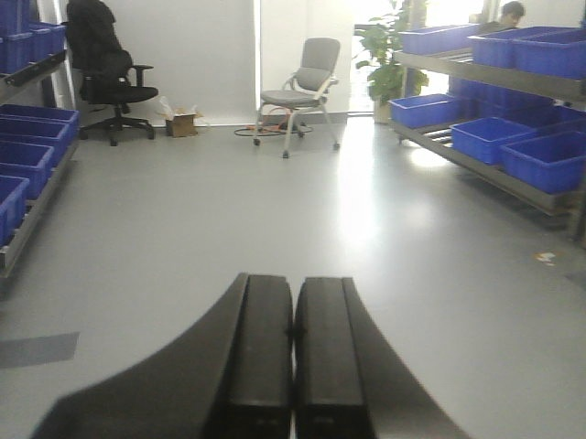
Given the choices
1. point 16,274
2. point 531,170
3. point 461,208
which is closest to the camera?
point 16,274

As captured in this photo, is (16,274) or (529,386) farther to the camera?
(16,274)

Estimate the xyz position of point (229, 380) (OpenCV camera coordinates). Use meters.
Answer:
(-0.009, 0.033, 0.081)

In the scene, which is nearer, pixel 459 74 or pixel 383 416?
pixel 383 416

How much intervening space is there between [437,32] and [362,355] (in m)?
3.564

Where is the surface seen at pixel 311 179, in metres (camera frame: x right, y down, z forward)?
(0.207, -0.129, 3.033)

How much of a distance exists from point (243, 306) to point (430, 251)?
2154 millimetres

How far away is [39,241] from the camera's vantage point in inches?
85.83

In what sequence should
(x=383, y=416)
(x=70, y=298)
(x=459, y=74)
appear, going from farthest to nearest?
(x=459, y=74)
(x=70, y=298)
(x=383, y=416)

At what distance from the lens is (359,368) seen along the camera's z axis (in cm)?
8.5

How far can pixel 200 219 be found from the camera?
2432mm

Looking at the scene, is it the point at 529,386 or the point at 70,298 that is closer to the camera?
the point at 529,386

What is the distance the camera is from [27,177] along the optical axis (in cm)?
200.5

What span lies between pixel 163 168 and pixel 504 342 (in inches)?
95.44

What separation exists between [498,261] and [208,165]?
2.037 metres

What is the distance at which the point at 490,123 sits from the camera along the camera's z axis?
292.9 cm

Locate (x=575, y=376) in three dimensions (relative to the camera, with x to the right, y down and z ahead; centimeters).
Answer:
(90.6, 54.7, 139.0)

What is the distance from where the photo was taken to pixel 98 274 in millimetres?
1911

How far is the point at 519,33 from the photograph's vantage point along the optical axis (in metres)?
2.611

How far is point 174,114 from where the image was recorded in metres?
3.976

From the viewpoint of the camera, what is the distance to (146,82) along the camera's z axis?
4178mm

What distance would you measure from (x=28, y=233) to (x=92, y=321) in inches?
21.55

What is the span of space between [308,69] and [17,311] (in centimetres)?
285.3
